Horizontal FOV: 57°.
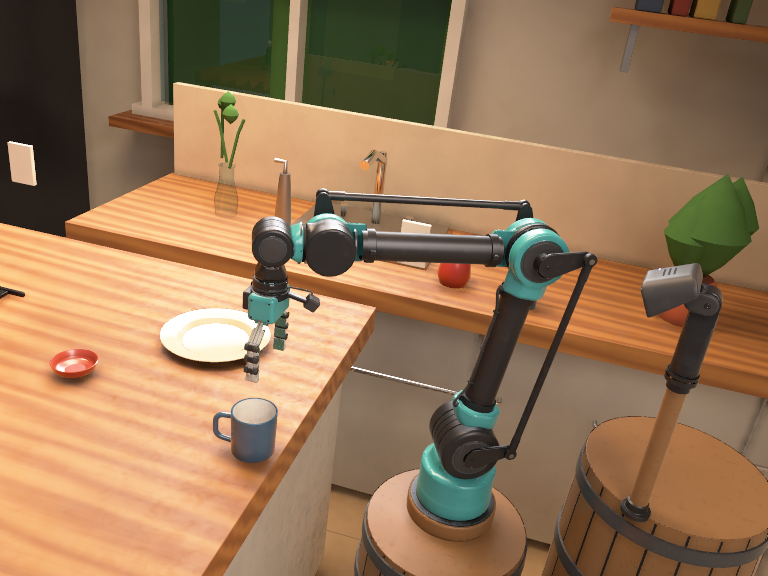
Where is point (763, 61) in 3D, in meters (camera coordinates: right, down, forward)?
(1.610, -0.961, 2.975)

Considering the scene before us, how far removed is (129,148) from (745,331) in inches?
127.17

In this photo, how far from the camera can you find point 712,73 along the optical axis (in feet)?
9.981

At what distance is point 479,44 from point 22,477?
8.848 ft

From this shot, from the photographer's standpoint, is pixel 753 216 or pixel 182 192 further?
pixel 182 192

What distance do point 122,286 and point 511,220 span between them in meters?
1.438

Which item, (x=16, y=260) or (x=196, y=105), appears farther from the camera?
(x=196, y=105)

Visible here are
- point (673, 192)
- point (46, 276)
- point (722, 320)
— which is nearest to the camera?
point (46, 276)

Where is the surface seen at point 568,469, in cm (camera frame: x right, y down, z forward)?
(61.7, 60.7, 234.5)

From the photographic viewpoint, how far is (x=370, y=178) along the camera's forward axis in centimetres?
276.5

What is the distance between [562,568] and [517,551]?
11.1 centimetres

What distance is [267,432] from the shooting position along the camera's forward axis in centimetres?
134.4

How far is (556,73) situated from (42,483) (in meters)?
2.746

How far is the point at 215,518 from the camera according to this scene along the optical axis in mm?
1226

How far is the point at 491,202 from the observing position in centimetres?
135.4

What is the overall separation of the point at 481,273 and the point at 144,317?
3.677 ft

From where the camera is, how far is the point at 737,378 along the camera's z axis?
1990 mm

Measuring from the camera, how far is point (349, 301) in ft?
7.286

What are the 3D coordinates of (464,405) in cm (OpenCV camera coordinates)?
(16.7, 24.4, 145.6)

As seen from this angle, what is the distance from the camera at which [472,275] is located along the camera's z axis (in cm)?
237.2

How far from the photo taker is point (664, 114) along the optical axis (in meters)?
3.155

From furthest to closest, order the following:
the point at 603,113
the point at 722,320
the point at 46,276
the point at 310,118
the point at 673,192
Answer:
1. the point at 603,113
2. the point at 310,118
3. the point at 673,192
4. the point at 722,320
5. the point at 46,276
